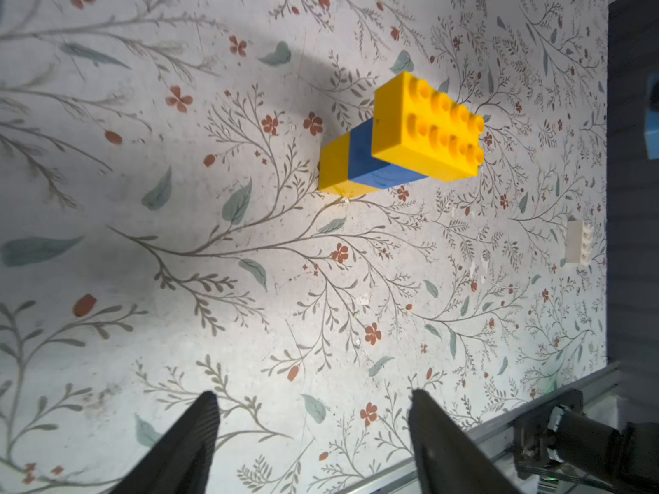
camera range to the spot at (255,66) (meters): 0.19
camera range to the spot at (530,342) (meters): 0.40
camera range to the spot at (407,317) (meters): 0.27
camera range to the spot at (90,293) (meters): 0.14
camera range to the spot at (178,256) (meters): 0.16
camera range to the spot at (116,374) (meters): 0.14
